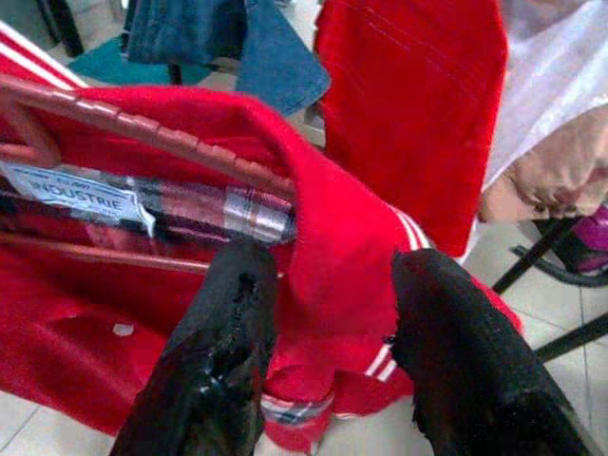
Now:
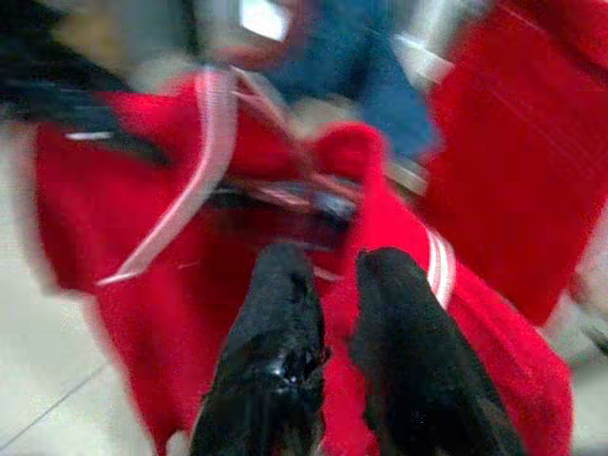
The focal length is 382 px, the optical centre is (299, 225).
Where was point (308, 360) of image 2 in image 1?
on the gripper
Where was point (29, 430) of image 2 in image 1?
out of view
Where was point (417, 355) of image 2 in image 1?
on the gripper
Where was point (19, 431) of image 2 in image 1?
out of view
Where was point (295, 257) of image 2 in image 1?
on the gripper
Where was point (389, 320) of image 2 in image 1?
on the gripper
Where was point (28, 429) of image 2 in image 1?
out of view
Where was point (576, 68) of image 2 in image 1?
out of view
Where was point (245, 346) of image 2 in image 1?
on the gripper
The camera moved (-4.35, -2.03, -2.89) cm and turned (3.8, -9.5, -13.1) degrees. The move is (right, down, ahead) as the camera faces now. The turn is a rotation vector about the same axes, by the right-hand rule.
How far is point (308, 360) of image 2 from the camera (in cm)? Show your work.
Match in image 1: it moves with the camera, so can't triangulate
Depth by eye: about 6.1 cm
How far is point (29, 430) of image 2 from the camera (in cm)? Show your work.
Match in image 1: out of view, so can't triangulate
Depth by eye: about 76.7 cm
